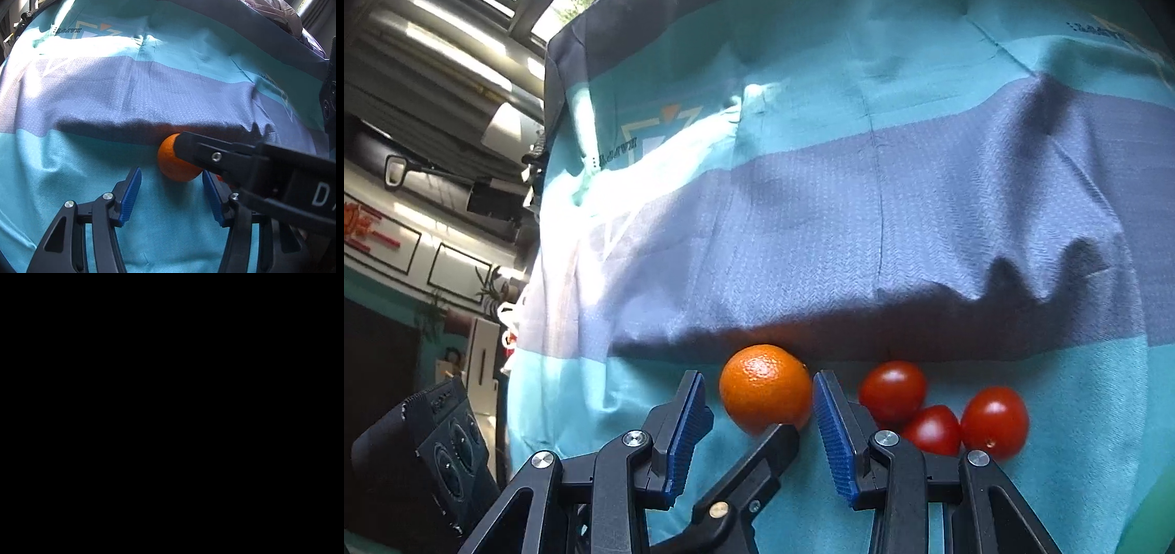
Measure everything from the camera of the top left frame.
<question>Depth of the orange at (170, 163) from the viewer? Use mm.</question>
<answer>~113 mm.</answer>
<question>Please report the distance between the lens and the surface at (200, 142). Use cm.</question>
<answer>~7.9 cm.</answer>
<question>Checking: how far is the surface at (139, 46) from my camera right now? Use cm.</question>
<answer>~22.2 cm.</answer>
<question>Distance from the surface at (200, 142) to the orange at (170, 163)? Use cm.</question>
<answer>~4.2 cm.</answer>
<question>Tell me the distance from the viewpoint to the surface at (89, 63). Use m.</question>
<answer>~0.174 m.</answer>
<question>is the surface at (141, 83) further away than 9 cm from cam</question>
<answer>Yes.</answer>
